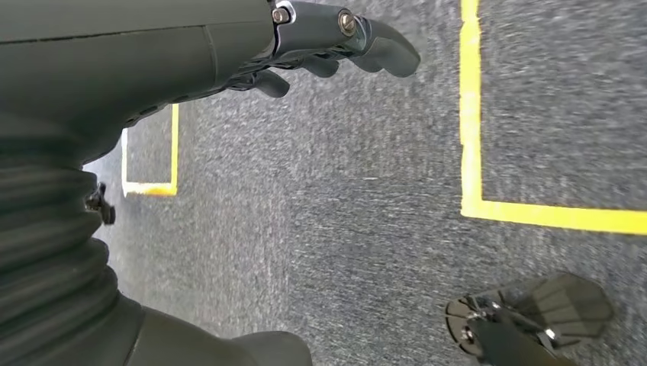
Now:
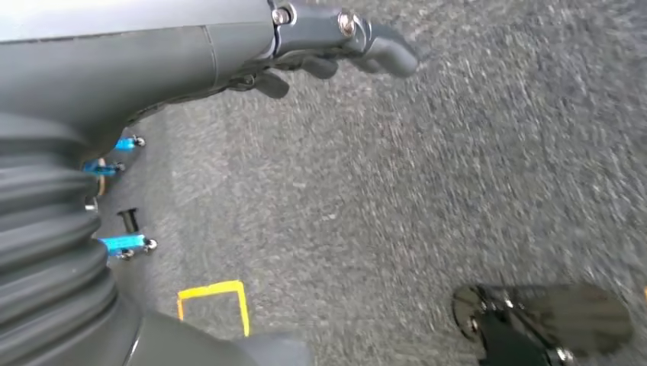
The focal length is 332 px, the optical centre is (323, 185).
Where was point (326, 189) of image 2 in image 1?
[309, 217]
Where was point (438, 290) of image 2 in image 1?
[432, 300]
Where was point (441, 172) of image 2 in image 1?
[418, 183]
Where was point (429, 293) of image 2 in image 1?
[424, 305]
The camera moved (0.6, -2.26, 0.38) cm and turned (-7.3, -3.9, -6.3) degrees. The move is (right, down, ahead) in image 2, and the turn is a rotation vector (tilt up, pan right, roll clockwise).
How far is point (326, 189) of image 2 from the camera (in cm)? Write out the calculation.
Same point in image 1: (309, 217)
Lens distortion: small
Without the rotation = (309, 217) rotated by (7.3, 3.9, 6.3) degrees = (331, 174)
Shift in y = 174 - 189 = -15 px
Pixels from centre = 174 - 185 = -11 px
Depth = (focal length * move down - pixels from centre * move ahead) / shift = (332 * (-2.26) - (-11) * 0.38) / (-15) = (-750.32 - (-4.18)) / (-15) = -746.14 / (-15) = 49.7 cm
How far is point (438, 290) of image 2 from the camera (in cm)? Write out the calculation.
Same point in image 1: (432, 300)
Lens distortion: small
Without the rotation = (432, 300) rotated by (7.3, 3.9, 6.3) degrees = (442, 269)
Shift in y = 269 - 290 = -21 px
Pixels from centre = 269 - 185 = 84 px
Depth = (focal length * move down - pixels from centre * move ahead) / shift = (332 * (-2.26) - 84 * 0.38) / (-21) = (-750.32 - 31.92) / (-21) = -782.24 / (-21) = 37.2 cm
